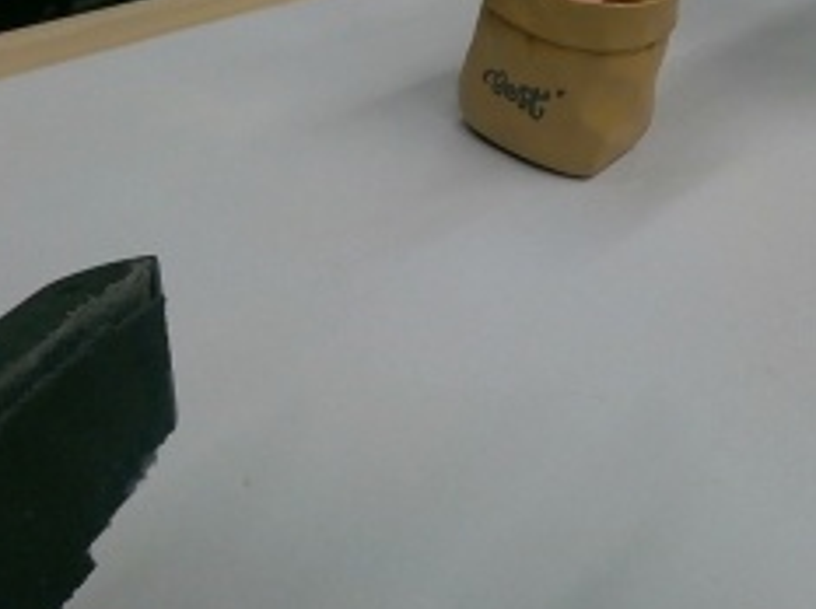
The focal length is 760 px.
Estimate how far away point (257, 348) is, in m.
0.236
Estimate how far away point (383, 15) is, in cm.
43.7
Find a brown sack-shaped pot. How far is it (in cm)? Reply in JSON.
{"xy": [558, 82], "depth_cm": 29.5}
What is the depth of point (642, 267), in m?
0.283
